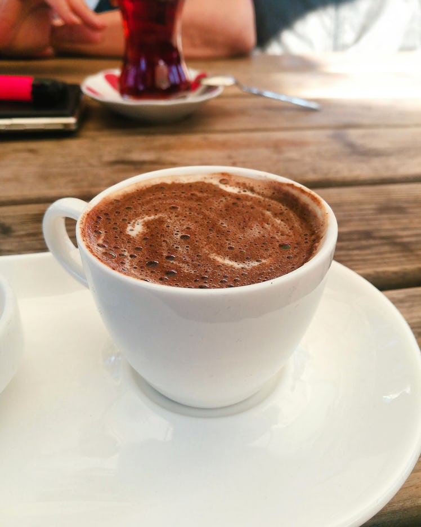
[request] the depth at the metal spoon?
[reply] 52.1 centimetres
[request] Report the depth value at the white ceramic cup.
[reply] 22.5 centimetres
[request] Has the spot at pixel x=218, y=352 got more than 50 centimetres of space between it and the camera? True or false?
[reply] false
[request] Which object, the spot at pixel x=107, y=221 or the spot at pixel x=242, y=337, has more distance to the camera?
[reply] the spot at pixel x=107, y=221
